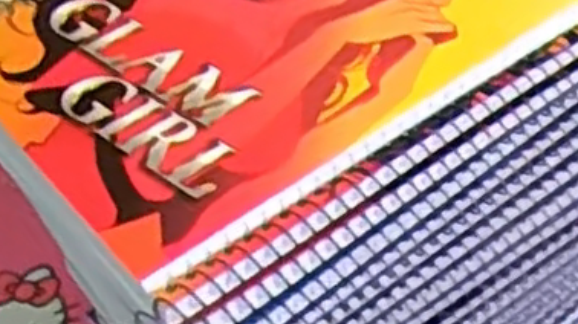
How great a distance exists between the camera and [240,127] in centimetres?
30.7

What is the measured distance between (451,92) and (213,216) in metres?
0.083

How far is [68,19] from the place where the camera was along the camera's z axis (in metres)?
0.358

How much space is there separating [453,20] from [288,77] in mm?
59

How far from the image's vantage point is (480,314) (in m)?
0.376

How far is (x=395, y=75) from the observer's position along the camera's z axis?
0.313 meters

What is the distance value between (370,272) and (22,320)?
13.68 inches

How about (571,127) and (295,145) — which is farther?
(571,127)

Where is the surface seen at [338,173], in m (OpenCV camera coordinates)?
(0.015, 0.003, 0.292)

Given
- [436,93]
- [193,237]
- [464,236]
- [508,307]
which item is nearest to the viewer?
[193,237]

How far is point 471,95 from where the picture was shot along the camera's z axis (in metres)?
0.308

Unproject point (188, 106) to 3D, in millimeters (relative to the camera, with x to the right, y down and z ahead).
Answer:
(-31, -18, 318)

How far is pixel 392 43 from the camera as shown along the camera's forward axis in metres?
0.324

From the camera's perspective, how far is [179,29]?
0.347 meters

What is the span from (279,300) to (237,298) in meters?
0.015

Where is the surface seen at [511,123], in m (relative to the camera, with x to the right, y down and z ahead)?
(0.072, -0.013, 0.321)

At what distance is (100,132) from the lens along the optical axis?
0.316 meters

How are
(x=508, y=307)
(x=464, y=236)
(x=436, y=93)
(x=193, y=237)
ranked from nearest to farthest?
(x=193, y=237) → (x=436, y=93) → (x=464, y=236) → (x=508, y=307)

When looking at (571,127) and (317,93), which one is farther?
(571,127)

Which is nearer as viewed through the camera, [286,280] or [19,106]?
[286,280]

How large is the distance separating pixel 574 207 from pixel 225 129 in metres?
0.144

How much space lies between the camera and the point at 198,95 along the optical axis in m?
0.321
